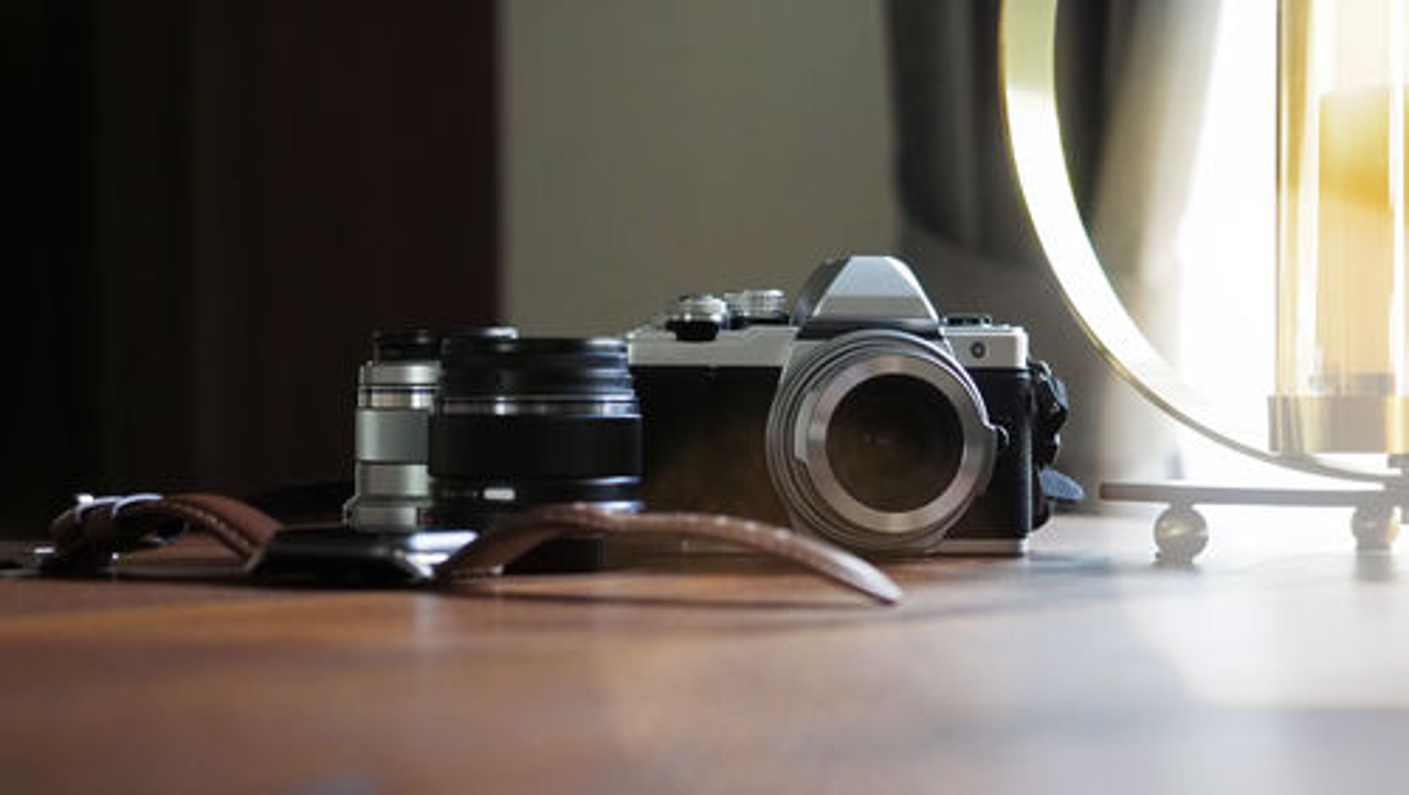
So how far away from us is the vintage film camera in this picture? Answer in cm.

80.1

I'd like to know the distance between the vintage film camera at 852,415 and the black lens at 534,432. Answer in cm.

10.1

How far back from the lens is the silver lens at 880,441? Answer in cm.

79.6

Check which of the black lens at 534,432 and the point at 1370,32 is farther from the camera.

point at 1370,32

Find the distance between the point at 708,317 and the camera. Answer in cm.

84.3

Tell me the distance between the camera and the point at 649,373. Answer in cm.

84.0

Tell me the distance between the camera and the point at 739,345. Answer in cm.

83.8

